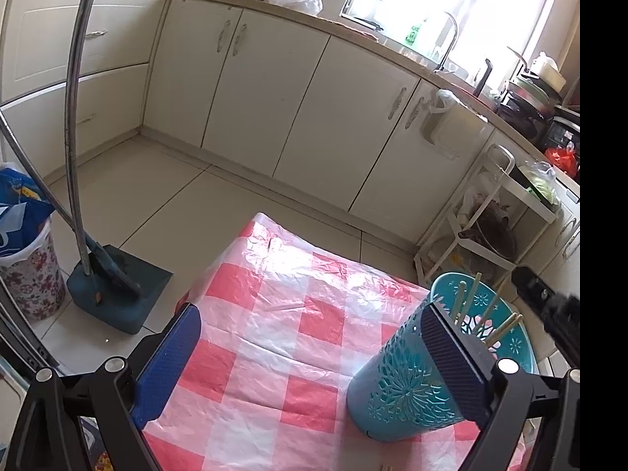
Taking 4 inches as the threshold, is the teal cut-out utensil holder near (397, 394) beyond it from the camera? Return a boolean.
true
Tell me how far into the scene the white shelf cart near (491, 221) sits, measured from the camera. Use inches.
38.7 inches
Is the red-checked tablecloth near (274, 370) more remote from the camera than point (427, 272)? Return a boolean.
false
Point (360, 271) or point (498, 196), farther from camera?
point (498, 196)
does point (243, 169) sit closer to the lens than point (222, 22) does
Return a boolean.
false
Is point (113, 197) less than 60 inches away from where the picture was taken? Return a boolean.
true
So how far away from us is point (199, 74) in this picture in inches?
41.1 inches
